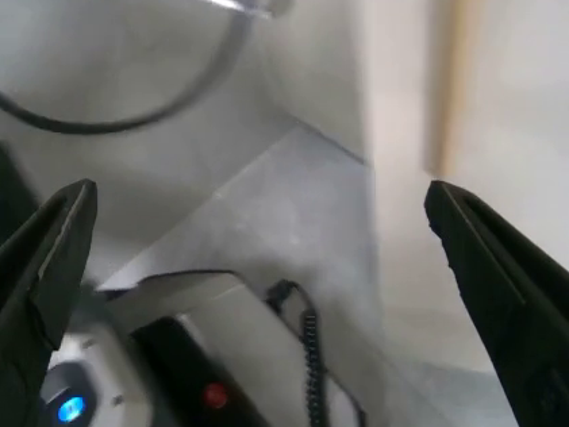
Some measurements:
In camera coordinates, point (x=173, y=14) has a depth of 73.4 centimeters.
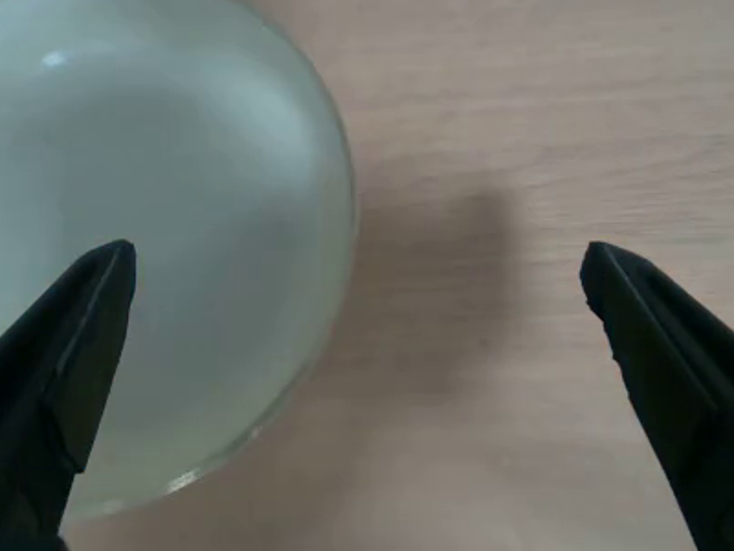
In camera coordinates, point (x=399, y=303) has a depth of 18.3 centimeters.
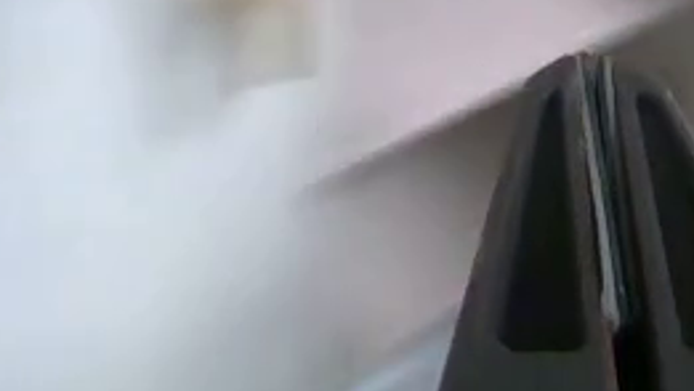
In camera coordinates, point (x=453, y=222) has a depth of 80.5 centimeters.
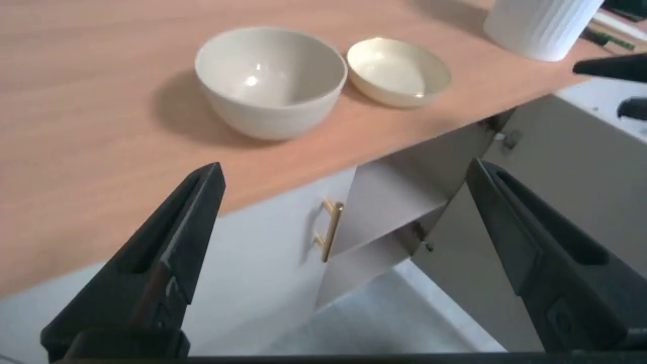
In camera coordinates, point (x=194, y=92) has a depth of 38.9 centimeters.
